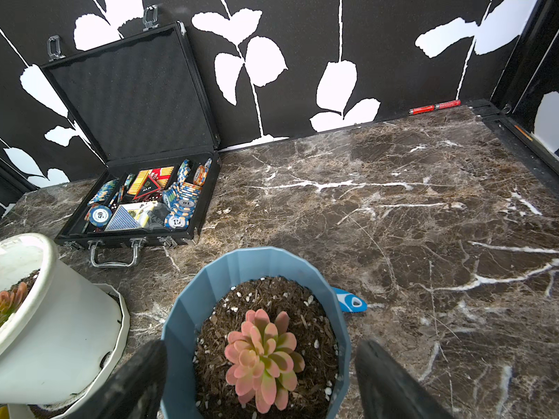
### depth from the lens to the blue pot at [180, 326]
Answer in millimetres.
182

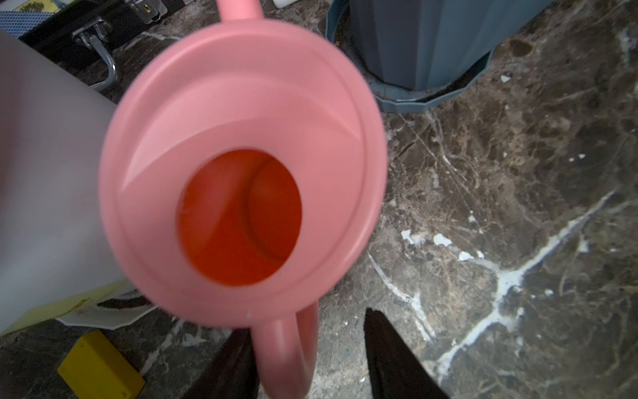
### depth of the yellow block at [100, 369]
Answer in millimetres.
166

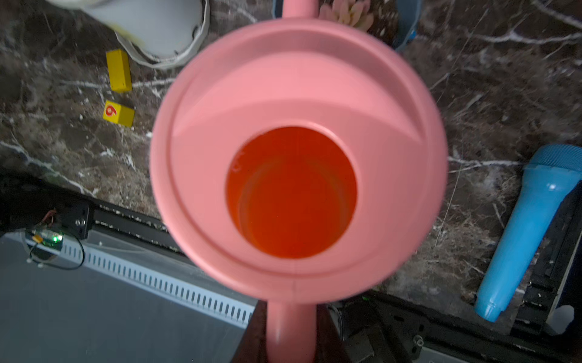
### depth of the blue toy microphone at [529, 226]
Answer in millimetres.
263

